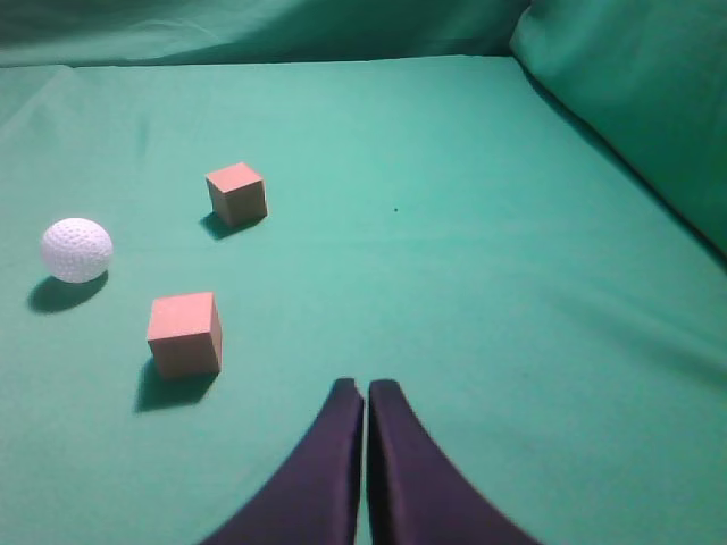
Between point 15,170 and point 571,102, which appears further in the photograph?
point 571,102

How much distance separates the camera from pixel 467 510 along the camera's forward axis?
0.070 meters

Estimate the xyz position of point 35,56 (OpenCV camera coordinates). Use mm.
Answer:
(-410, -244, 697)

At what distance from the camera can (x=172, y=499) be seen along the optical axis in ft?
0.788

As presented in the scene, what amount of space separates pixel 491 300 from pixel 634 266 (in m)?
0.103

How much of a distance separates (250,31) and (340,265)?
1.389 ft

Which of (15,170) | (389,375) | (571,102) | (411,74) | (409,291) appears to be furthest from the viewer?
(411,74)

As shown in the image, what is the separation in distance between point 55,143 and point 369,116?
11.42 inches

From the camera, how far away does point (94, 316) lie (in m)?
0.330

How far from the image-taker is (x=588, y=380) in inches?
11.38

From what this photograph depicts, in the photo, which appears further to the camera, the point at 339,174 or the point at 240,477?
the point at 339,174

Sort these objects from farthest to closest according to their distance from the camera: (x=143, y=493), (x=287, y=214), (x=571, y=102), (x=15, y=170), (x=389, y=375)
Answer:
(x=571, y=102) > (x=15, y=170) > (x=287, y=214) > (x=389, y=375) > (x=143, y=493)

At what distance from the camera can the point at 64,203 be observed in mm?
428

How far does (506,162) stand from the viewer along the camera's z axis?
472 mm

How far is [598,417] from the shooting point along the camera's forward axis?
0.271 meters

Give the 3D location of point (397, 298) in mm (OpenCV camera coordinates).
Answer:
(19, 28, 340)

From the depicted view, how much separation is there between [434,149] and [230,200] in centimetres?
19.5

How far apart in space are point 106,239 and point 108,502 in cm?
16.8

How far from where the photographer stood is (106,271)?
362mm

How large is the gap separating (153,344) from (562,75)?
46.6 cm

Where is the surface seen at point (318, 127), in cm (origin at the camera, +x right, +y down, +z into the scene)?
(-4.5, -11.8, 52.8)

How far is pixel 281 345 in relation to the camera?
0.309 metres

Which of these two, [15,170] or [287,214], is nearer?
[287,214]
